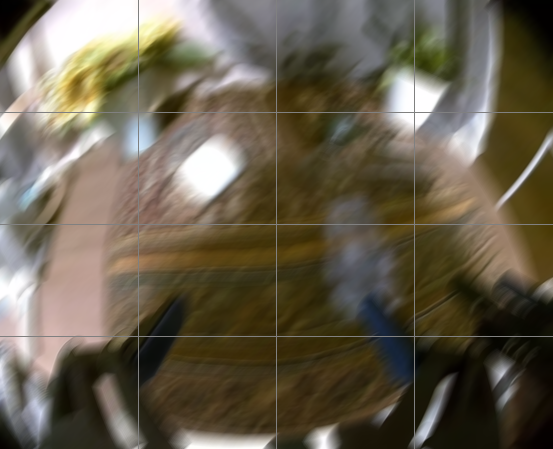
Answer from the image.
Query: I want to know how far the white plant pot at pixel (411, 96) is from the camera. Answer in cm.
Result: Roughly 35.2 cm.
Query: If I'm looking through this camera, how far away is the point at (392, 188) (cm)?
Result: Close to 30.5 cm.
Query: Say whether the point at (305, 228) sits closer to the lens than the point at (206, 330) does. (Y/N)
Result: N
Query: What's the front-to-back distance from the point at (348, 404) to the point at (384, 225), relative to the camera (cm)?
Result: 11.5 cm.
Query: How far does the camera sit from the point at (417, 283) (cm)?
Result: That's 21.9 cm.
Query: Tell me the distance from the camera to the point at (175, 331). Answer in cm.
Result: It's roughly 8.4 cm from the lens.
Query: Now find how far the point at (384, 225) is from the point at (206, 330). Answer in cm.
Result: 25.9 cm
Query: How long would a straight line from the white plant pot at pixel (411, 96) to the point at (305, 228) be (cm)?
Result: It's about 43.6 cm.
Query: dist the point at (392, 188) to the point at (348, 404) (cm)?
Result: I get 31.2 cm.
